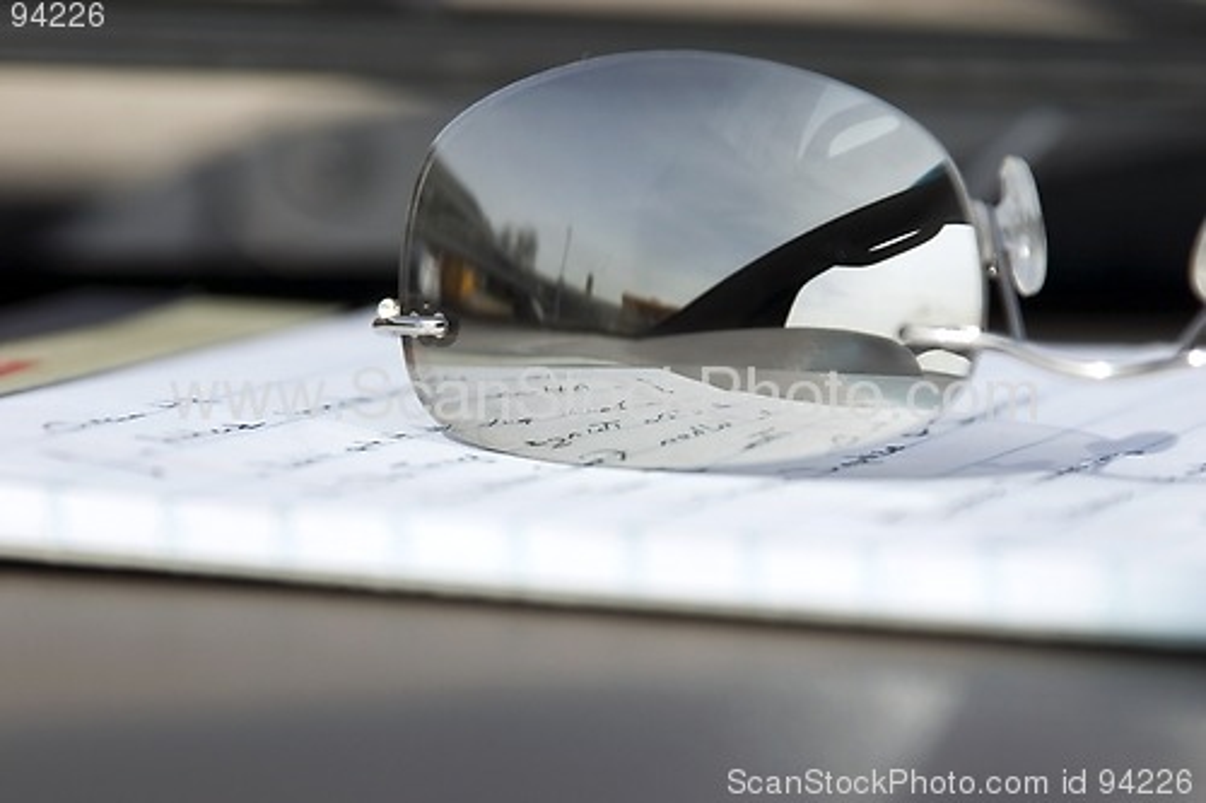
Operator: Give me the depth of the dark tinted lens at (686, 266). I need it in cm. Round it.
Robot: 31 centimetres
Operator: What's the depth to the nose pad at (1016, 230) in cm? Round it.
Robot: 32 centimetres
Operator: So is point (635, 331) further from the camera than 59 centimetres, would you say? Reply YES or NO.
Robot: NO
